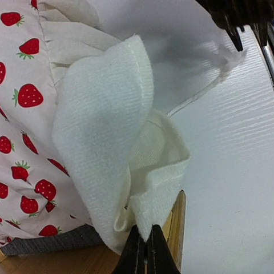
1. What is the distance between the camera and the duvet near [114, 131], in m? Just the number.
0.104
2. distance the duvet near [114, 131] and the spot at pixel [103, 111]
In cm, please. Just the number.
1.2
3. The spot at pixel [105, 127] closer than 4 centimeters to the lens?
No
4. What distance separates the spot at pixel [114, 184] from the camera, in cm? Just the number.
10.3
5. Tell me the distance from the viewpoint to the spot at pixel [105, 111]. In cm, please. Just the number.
10.2
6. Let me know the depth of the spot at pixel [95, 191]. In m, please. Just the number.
0.100
